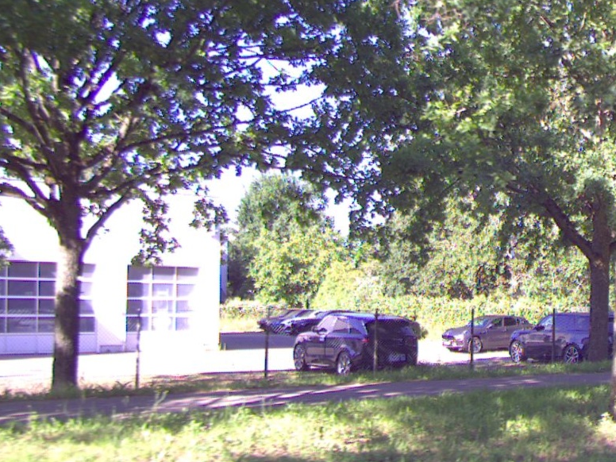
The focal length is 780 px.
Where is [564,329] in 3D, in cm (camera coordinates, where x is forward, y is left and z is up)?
(2187, -747, -272)

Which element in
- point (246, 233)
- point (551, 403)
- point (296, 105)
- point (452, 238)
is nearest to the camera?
point (551, 403)

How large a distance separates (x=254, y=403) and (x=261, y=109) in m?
6.48

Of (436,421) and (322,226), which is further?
(322,226)

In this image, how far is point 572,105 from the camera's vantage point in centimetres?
870

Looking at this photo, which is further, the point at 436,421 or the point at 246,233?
the point at 246,233

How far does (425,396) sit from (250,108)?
6.85 m

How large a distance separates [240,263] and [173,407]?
182 ft

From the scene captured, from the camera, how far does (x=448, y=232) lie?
47.0 m

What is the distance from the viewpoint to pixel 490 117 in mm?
8211

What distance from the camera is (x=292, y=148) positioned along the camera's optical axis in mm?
15747

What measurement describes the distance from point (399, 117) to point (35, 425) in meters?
9.70

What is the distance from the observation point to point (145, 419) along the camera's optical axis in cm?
901

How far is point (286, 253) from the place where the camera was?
6316 centimetres

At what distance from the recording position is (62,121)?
14.5 meters

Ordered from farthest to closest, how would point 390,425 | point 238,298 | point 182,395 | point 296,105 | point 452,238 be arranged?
1. point 238,298
2. point 452,238
3. point 296,105
4. point 182,395
5. point 390,425

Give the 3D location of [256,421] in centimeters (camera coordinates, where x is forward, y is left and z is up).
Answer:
(866, 55, -200)

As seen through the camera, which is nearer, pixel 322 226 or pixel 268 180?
pixel 322 226

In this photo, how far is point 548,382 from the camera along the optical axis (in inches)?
436

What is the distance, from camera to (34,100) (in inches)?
534

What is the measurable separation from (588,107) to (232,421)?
5133 millimetres

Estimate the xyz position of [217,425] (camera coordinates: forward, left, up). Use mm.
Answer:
(8548, 938, -1990)

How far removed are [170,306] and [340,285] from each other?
2657cm
